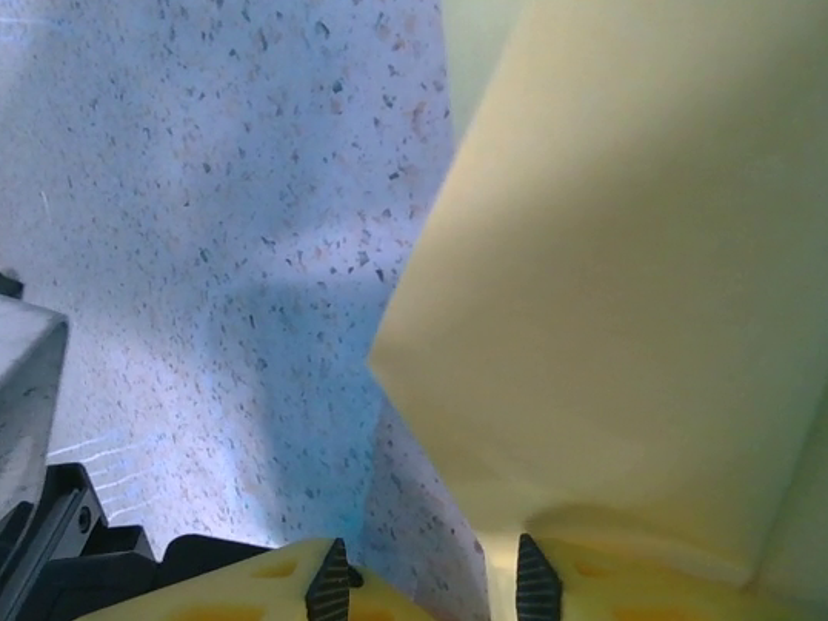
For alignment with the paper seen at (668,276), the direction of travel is right.
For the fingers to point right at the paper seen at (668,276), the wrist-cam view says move up.
